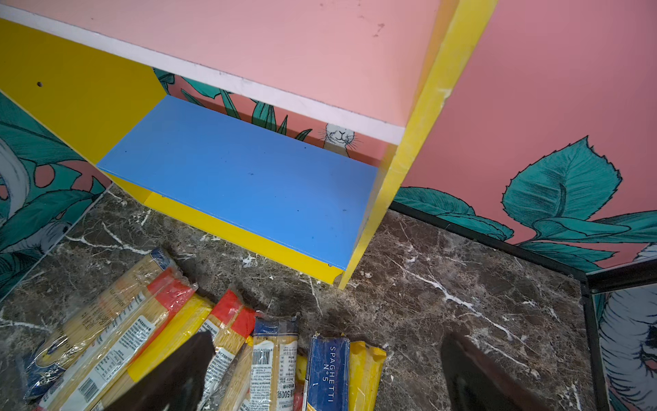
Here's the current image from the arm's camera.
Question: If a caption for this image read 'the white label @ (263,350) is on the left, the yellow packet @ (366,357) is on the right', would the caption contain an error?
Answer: no

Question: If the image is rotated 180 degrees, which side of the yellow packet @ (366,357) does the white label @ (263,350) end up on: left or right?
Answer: right

